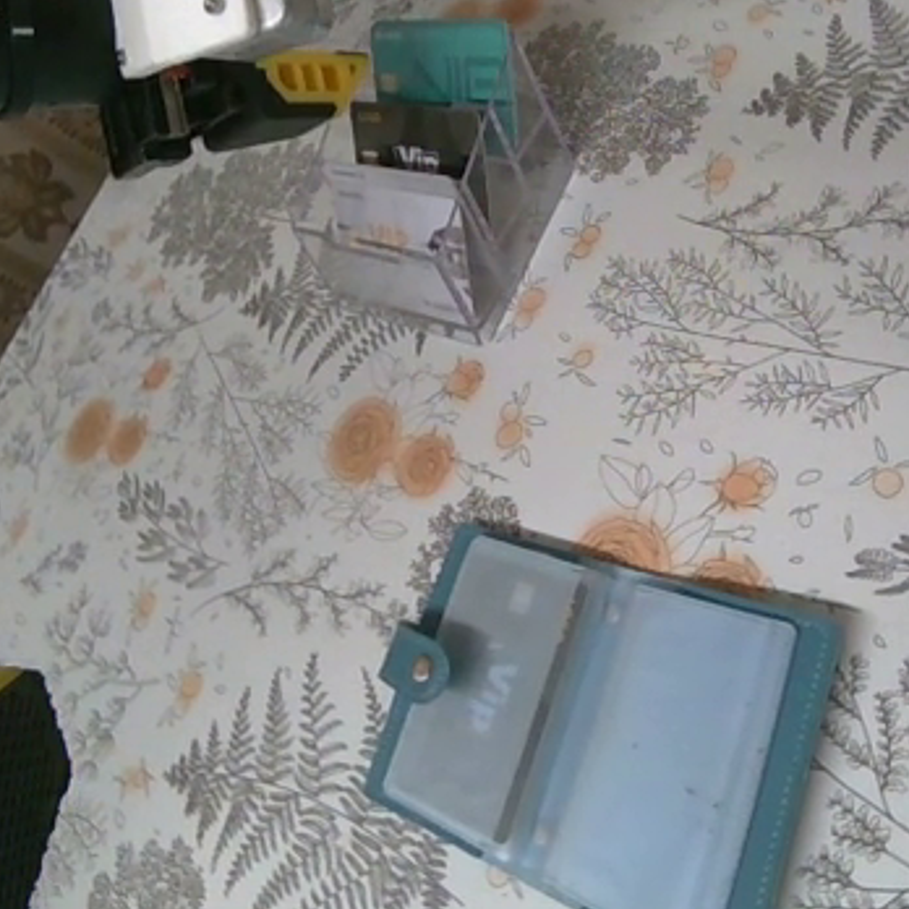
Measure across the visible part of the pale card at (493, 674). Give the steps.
Actual size ~ 9.2 cm
Edge pixels: (448, 822), (531, 555)
Apparent size = sqrt((531 - 448)**2 + (822 - 555)**2) = 280 px
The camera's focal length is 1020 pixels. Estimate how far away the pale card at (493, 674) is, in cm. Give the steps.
Depth = focal length * actual size / apparent size = 1020 * 9.2 / 280 = 33.5 cm
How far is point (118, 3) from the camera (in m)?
0.325
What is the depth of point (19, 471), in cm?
59.7
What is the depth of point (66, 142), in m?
0.746
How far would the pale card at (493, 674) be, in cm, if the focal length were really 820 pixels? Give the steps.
Depth = focal length * actual size / apparent size = 820 * 9.2 / 280 = 26.9 cm
